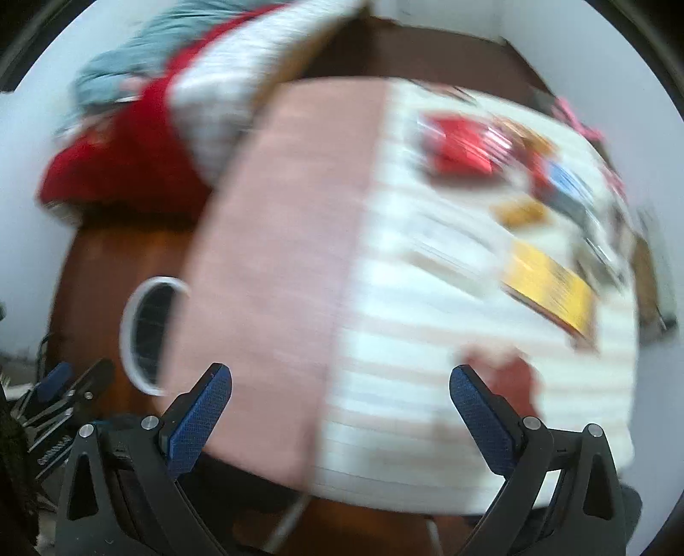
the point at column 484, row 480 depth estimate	16.6 cm
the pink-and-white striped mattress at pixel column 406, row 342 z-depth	21.4 cm
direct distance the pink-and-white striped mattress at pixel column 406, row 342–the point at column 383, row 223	11.4 cm
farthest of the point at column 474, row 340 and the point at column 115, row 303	the point at column 115, row 303
